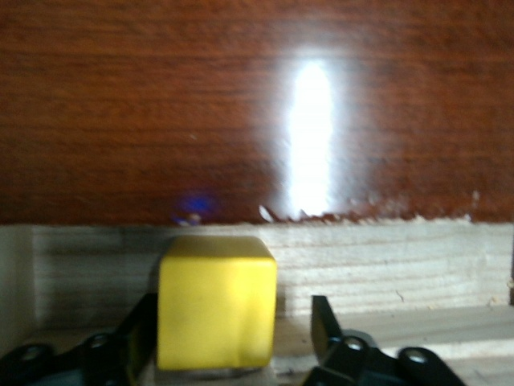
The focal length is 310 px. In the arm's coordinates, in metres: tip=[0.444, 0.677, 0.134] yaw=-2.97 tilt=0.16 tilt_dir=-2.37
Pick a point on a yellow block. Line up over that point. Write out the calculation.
Yellow block: pixel (217, 281)
Spot straight below the gripper: (238, 307)
Error right in the image: about -0.011 m
Error up in the image: about 0.023 m
Image right, in the arm's axes = (cos(yaw), sin(yaw)) = (cos(-2.97), sin(-2.97)) = (-0.985, -0.171)
Image up, in the arm's axes = (-sin(yaw), cos(yaw)) = (0.171, -0.985)
Move = error right * image right + error up * image up = -0.011 * (-0.985, -0.171) + 0.023 * (0.171, -0.985) = (0.015, -0.021) m
Goal = tip + move = (0.444, 0.677) + (0.015, -0.021) = (0.459, 0.656) m
Length of the move = sqrt(0.015^2 + (-0.021)^2) = 0.026 m
Lined up before moving (within 0.02 m)? 0.026 >= 0.02, so no
